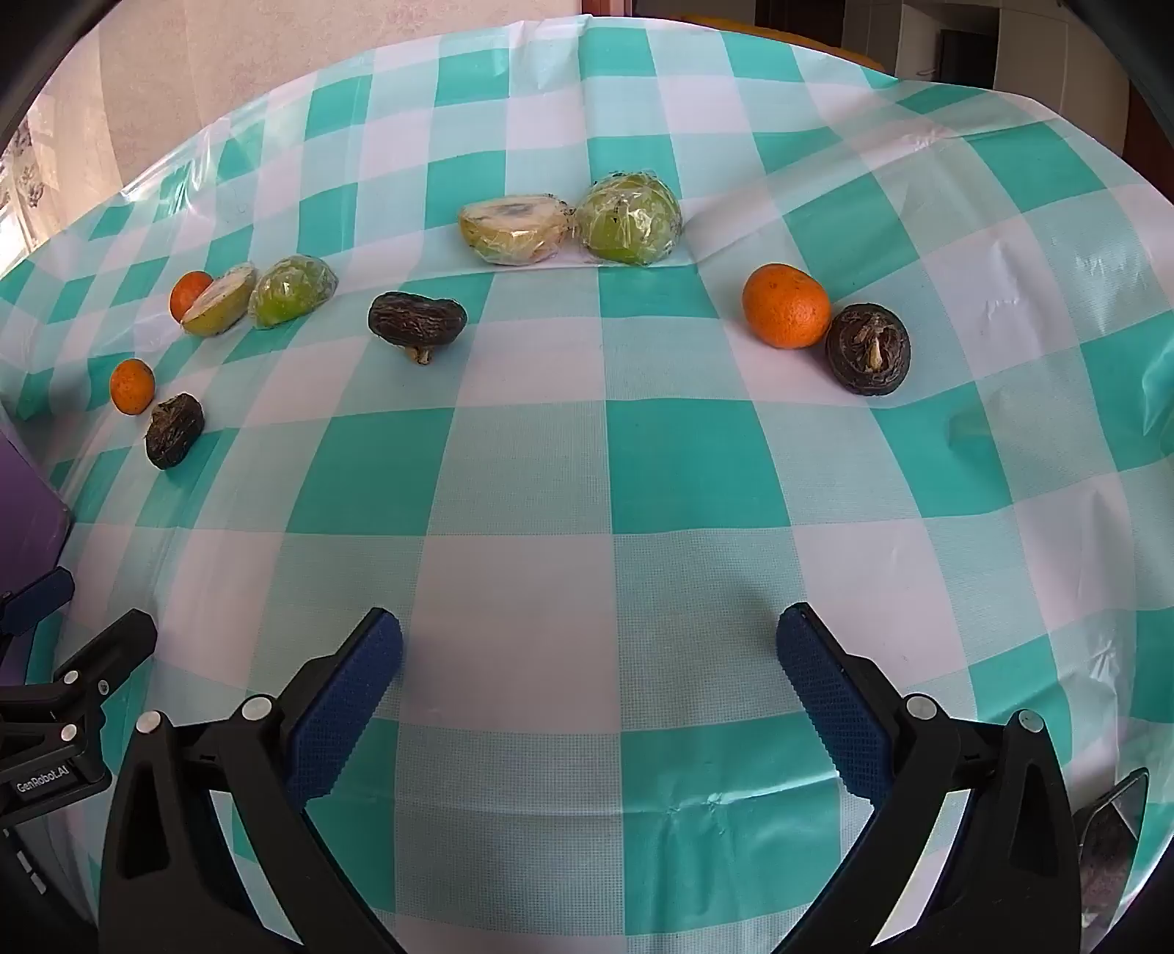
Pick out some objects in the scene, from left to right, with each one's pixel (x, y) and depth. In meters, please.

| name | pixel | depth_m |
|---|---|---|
| plastic-wrapped green fruit | [295, 286] | 0.208 |
| dried brown mushroom | [418, 324] | 0.165 |
| plastic-wrapped halved fruit | [519, 230] | 0.203 |
| plastic-wrapped green fruit | [635, 218] | 0.208 |
| orange fruit | [785, 307] | 0.169 |
| dried brown mushroom | [868, 348] | 0.153 |

